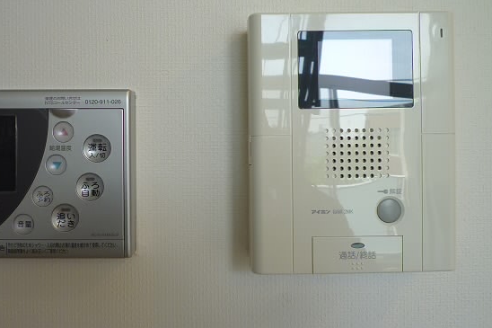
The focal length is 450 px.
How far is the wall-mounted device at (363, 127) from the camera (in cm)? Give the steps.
Edge pixels: (350, 13), (350, 272)
Real size ~ 18.8 cm
Size in the image = 272 - 13 = 259 px
Distance from the camera = focal length * real size / size in the image = 450 * 18.8 / 259 = 32.7 cm
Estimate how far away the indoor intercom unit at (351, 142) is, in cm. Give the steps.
Edge pixels: (351, 13), (351, 274)
Real size ~ 18.9 cm
Size in the image = 274 - 13 = 261 px
Distance from the camera = focal length * real size / size in the image = 450 * 18.9 / 261 = 32.6 cm
